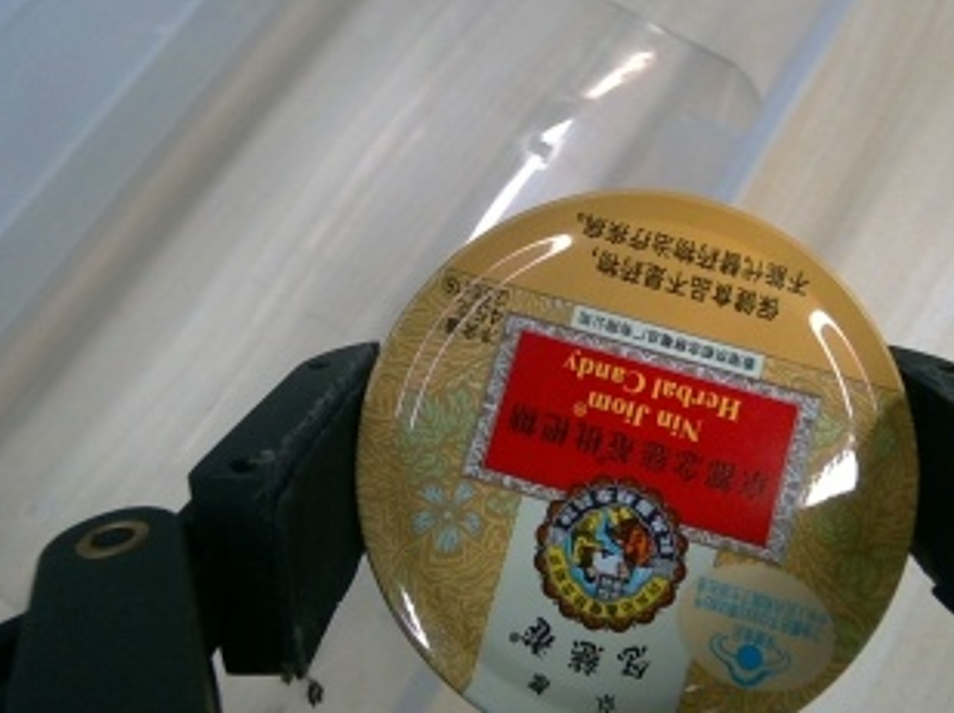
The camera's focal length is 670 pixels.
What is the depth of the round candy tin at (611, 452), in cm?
8.0
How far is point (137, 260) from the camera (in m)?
0.25
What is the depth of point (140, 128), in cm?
26.4
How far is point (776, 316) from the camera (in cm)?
8.0
